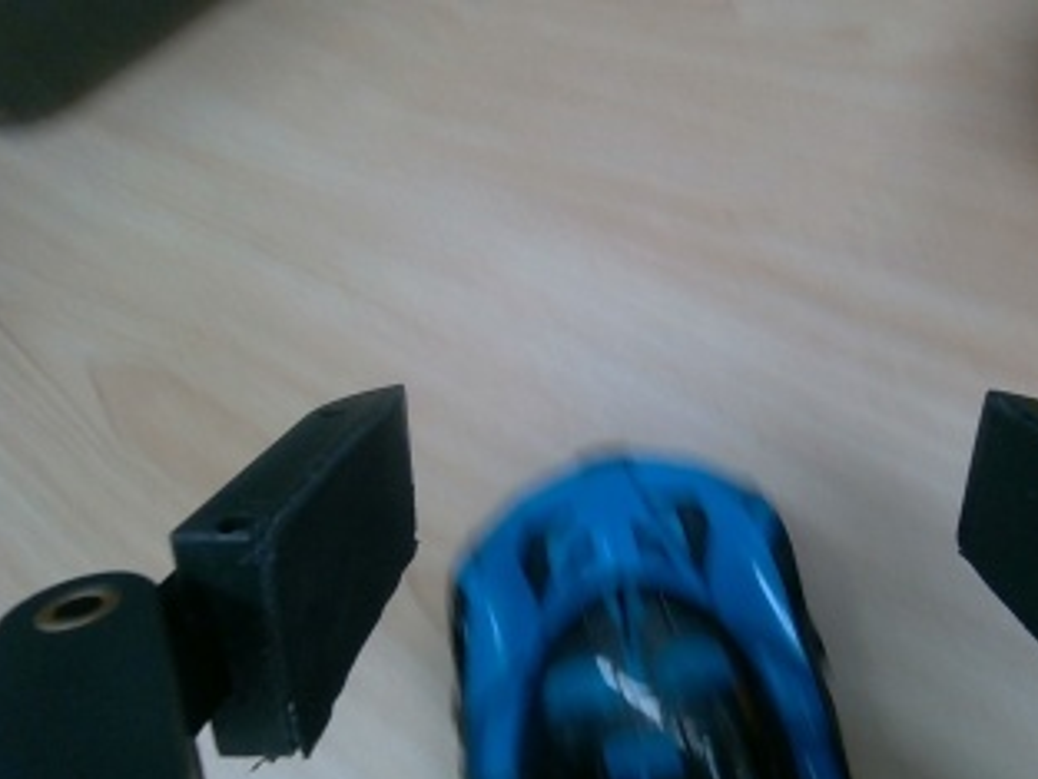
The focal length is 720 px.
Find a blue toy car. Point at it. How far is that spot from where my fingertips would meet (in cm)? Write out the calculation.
Where the fingertips would meet: pixel (672, 439), depth: about 11.2 cm
Blue toy car: pixel (638, 648), depth: about 12.4 cm
Ahead = object depth - fingertip depth = 12.4 - 11.2 = 1.2 cm
Right of the fingertips: about -0.5 cm
Down from the fingertips: about 3.7 cm
Total distance = sqrt(ahead^2 + right^2 + down^2) = sqrt(1.2^2 + (-0.5)^2 + 3.7^2) = 3.9 cm
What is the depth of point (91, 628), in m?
0.059
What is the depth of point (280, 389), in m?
0.200
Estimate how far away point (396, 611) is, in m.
0.164
